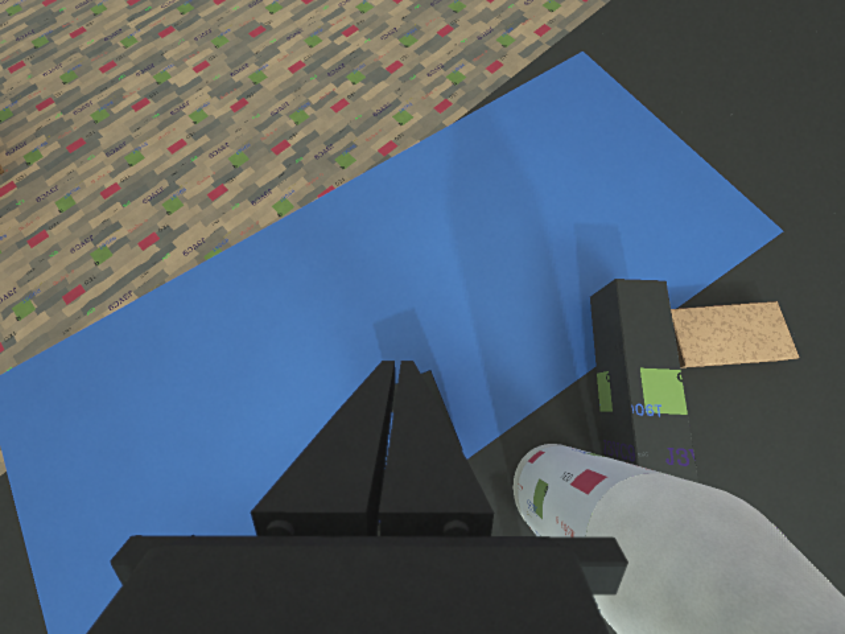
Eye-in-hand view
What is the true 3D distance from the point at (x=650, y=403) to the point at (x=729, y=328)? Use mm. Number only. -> 115
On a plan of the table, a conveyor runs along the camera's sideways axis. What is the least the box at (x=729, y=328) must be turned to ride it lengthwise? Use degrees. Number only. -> 4
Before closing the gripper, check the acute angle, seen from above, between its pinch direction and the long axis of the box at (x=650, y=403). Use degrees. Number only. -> 87
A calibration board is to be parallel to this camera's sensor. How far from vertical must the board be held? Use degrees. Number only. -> 74
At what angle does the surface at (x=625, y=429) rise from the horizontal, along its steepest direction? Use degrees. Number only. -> 90
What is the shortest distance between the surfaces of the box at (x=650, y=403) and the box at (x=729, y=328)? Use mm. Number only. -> 19
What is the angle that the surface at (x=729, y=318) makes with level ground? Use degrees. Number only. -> 0
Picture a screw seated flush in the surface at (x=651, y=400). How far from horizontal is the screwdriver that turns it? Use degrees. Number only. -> 90
